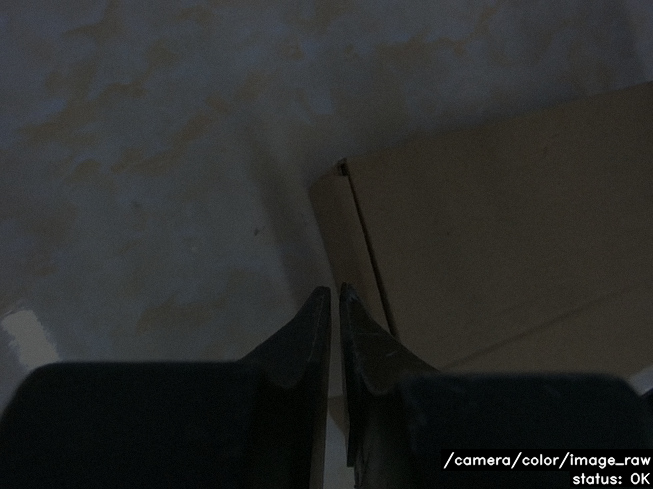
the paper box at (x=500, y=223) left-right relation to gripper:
right
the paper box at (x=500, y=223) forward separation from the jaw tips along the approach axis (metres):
0.033
